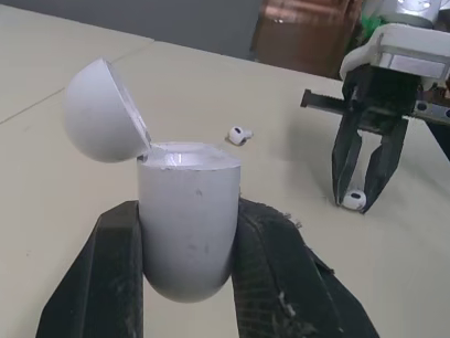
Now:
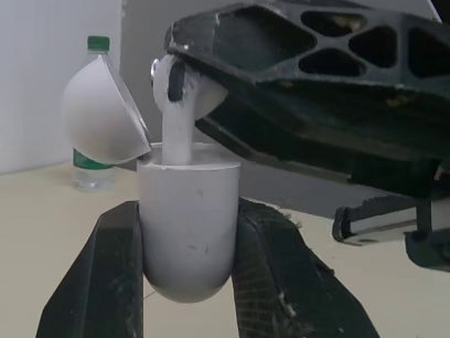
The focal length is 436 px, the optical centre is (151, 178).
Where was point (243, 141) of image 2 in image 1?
moved
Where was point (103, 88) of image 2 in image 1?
moved
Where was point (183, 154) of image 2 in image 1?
moved
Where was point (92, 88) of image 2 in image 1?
moved
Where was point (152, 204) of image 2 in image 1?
moved
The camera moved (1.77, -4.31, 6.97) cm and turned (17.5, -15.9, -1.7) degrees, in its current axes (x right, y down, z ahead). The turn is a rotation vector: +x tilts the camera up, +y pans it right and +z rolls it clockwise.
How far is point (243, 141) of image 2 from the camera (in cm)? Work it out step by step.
Match in image 1: it moved, so can't triangulate
Depth by eye ≈ 8.3 cm
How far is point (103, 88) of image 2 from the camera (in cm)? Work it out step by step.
Match in image 1: it moved, so can't triangulate
Depth by eye ≈ 8.2 cm
